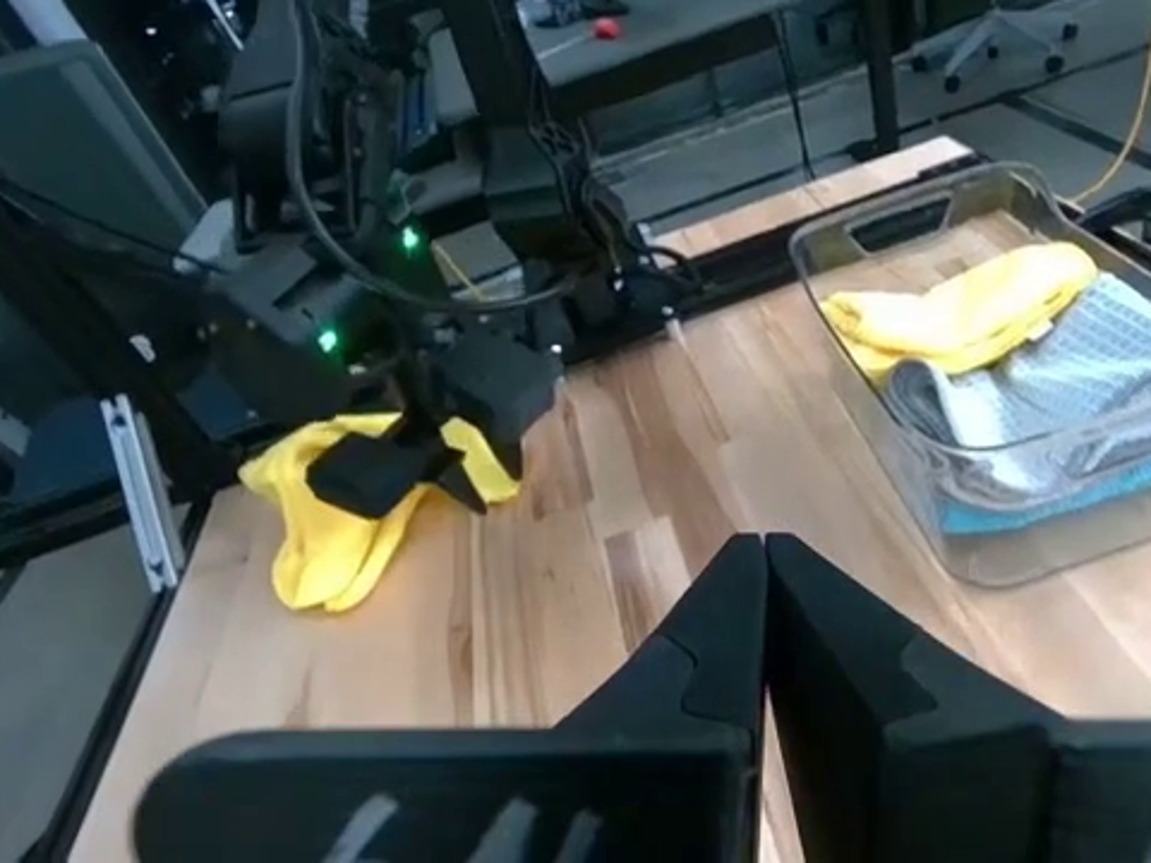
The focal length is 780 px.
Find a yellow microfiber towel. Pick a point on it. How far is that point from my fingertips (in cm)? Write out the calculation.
Where the fingertips would meet: at (769, 568), depth ≈ 10.9 cm
Yellow microfiber towel: at (960, 324), depth ≈ 45.8 cm
Forward = object depth - fingertip depth = 45.8 - 10.9 = 34.9 cm
Right of the fingertips ≈ 14.6 cm
Down from the fingertips ≈ -8.4 cm
Total distance = sqrt(forward^2 + right^2 + down^2) = sqrt(34.9^2 + 14.6^2 + (-8.4)^2) = 38.8 cm
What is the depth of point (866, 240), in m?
0.654
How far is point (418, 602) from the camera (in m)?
0.486
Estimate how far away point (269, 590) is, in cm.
53.1
